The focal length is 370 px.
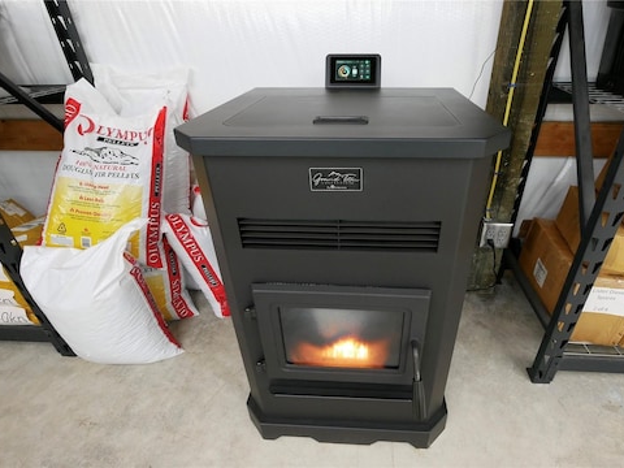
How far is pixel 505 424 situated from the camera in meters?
0.92

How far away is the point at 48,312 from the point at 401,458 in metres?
1.01

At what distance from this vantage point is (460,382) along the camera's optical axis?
104 centimetres

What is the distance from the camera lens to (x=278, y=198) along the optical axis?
0.63 metres

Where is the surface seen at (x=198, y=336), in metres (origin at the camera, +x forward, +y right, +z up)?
(1.29, -0.38, -0.34)

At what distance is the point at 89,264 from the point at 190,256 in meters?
0.27

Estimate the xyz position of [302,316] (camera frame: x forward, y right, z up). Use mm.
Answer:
(784, -17, -174)

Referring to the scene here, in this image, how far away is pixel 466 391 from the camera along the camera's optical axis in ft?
3.31

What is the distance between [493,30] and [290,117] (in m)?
0.75

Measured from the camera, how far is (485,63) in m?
1.07

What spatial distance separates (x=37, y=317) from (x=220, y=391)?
65 centimetres

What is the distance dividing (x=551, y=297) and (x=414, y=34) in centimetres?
91

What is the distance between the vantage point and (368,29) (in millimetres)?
1075

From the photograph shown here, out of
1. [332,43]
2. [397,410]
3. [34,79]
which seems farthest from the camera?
[34,79]

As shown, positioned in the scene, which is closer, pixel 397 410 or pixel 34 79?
pixel 397 410

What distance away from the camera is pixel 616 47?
924 mm

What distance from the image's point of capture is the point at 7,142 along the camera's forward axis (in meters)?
1.45

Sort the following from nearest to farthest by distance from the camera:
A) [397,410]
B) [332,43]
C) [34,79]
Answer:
[397,410]
[332,43]
[34,79]

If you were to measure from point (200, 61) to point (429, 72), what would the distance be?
718 millimetres

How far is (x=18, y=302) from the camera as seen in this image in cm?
126

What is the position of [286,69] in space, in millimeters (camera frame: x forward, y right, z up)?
(1173, -74, 517)

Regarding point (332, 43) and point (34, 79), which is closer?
point (332, 43)

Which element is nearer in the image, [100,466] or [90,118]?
[100,466]
